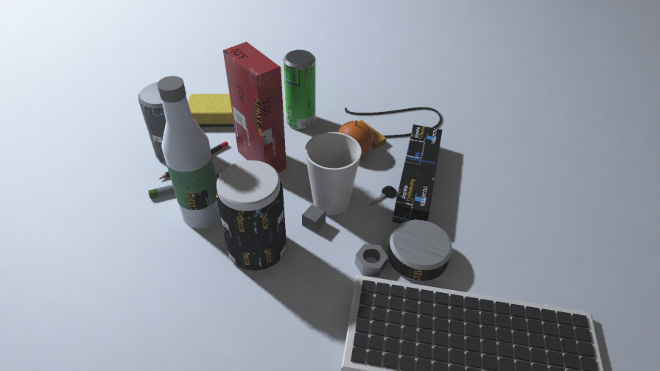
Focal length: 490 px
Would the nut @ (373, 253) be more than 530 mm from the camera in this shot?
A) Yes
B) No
A
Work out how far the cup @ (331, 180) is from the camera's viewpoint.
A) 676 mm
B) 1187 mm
A
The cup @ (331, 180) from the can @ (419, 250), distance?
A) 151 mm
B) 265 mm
A
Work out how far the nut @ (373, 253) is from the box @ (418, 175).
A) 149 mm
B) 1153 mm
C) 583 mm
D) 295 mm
A
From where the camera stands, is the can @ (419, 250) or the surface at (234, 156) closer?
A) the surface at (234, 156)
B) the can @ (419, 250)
B
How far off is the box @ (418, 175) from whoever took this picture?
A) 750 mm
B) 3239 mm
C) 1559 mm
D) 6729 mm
A
